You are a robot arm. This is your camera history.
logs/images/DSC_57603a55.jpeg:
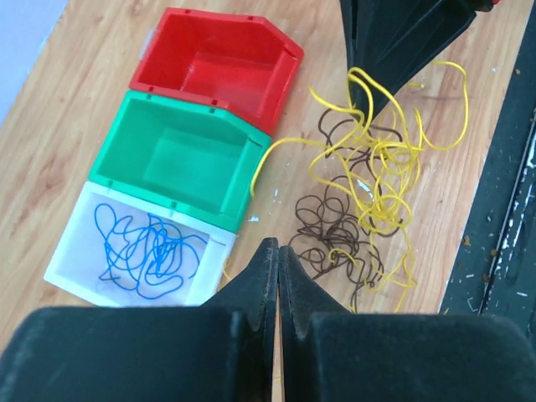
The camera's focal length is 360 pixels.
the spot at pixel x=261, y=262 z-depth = 116 mm
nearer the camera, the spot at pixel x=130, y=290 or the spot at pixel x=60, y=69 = The spot at pixel x=130, y=290
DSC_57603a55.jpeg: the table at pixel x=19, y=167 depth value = 571 mm
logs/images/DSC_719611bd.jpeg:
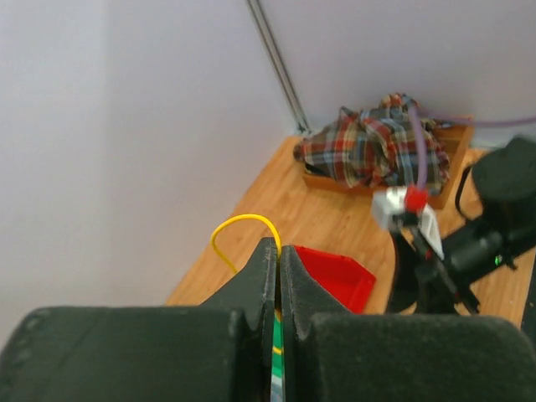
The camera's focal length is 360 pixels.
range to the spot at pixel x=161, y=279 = 873 mm
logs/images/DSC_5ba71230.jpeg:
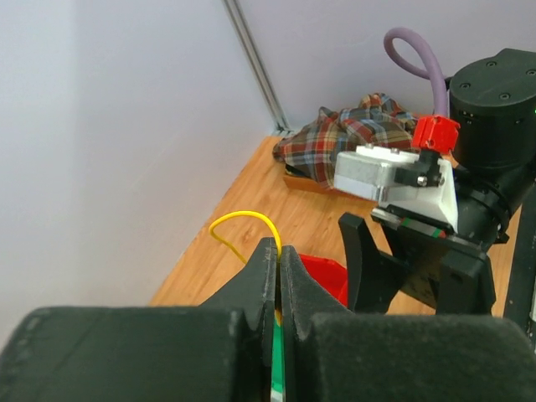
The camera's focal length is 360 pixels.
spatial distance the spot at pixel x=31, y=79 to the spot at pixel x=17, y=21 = 88 mm
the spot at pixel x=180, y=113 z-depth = 868 mm
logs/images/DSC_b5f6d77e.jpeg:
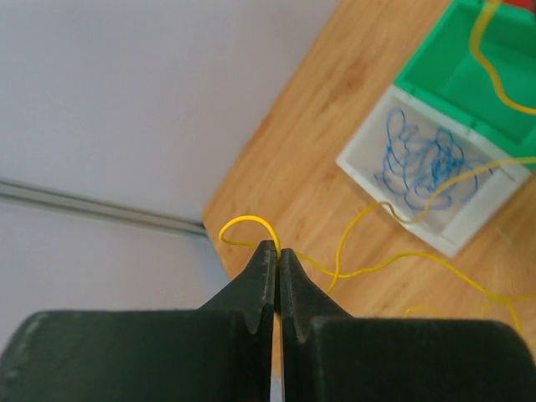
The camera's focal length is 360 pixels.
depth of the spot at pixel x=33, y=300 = 503 mm
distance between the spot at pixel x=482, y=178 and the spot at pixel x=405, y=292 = 168 mm
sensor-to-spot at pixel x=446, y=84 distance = 473 mm
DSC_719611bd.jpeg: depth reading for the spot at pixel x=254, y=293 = 91 mm
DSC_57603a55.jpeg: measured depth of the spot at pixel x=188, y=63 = 516 mm
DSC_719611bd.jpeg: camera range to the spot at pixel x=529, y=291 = 587 mm
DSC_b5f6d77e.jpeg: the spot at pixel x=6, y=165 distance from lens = 609 mm
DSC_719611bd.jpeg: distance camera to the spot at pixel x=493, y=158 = 314 mm
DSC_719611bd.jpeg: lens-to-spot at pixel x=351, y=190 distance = 871 mm
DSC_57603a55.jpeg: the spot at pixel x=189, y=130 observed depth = 486 mm
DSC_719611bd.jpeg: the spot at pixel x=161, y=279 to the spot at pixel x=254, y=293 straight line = 838 mm
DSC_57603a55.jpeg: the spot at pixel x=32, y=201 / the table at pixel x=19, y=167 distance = 69 mm
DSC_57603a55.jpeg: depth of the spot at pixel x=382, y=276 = 384 mm
